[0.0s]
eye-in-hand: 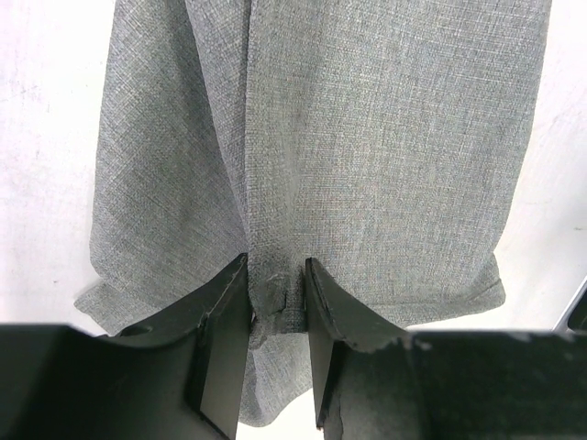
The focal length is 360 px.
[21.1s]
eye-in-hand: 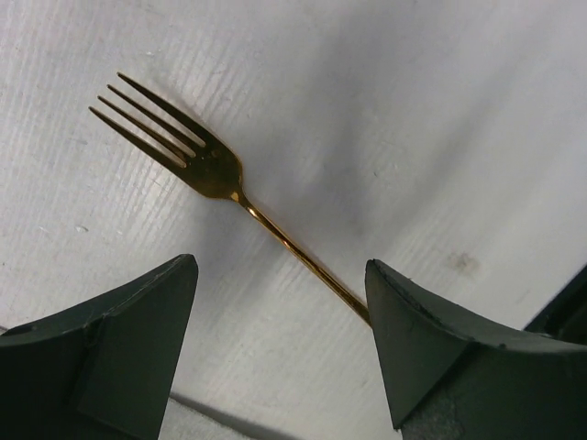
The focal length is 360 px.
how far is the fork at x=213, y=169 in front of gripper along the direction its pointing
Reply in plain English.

About 1.3 inches.

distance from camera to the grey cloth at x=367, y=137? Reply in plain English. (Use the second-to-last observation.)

About 6.5 inches.

